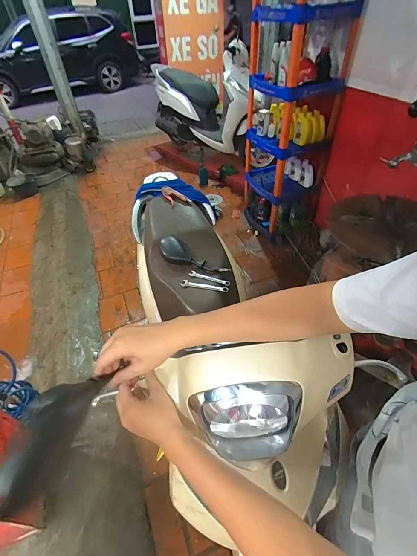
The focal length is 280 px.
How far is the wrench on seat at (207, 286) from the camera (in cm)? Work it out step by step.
Opposite edges: (180, 283), (228, 289)
Real span ≈ 17.8 cm
Span in pixels = √((228 - 180)² + (289 - 283)²) = 48 px
Distance = focal length · real span / span in pixels = 280 · 17.8 / 48 = 103.8 cm
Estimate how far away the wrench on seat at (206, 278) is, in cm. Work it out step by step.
Opposite edges: (189, 272), (230, 283)
Real span ≈ 15.8 cm
Span in pixels = √((230 - 189)² + (283 - 272)²) = 42 px
Distance = focal length · real span / span in pixels = 280 · 15.8 / 42 = 105.3 cm
